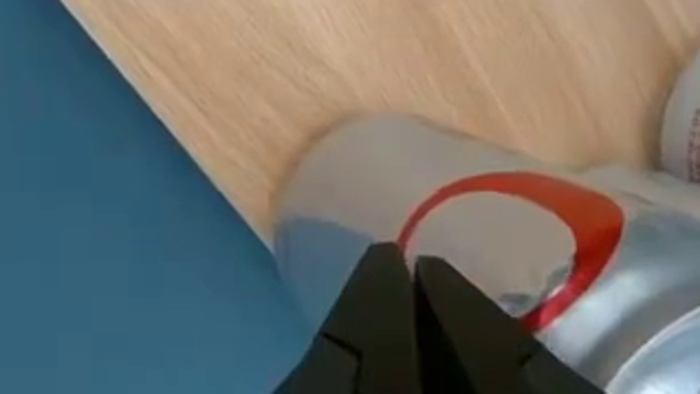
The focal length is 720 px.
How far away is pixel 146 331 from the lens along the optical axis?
247 millimetres

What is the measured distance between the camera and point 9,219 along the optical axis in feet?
0.721

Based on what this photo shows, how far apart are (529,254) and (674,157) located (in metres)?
0.131

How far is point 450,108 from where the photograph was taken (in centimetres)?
22.2

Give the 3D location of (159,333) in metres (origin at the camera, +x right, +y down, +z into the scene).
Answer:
(-0.066, 0.047, 0.250)

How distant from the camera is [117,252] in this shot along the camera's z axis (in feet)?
0.774

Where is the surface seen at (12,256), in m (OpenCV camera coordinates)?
(-0.106, 0.019, 0.223)

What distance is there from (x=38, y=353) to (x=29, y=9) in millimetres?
110

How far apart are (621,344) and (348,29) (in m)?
0.119

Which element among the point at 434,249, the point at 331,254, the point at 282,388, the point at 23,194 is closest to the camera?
the point at 282,388

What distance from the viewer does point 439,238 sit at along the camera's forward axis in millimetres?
146

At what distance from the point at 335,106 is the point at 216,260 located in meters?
0.078

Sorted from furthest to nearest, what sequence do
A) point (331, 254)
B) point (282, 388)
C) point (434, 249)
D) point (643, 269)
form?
1. point (331, 254)
2. point (434, 249)
3. point (643, 269)
4. point (282, 388)

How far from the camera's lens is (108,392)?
0.249m

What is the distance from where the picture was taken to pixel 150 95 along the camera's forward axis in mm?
186

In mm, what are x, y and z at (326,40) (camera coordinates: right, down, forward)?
(-7, -44, 200)

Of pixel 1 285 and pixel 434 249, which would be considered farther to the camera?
pixel 1 285

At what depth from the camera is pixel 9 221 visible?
0.220m

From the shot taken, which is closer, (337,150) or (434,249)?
(434,249)

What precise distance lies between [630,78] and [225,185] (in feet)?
0.474

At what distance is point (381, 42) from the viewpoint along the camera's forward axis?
20.7 cm

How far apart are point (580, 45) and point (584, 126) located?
0.092 feet

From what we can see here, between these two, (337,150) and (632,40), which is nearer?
(337,150)
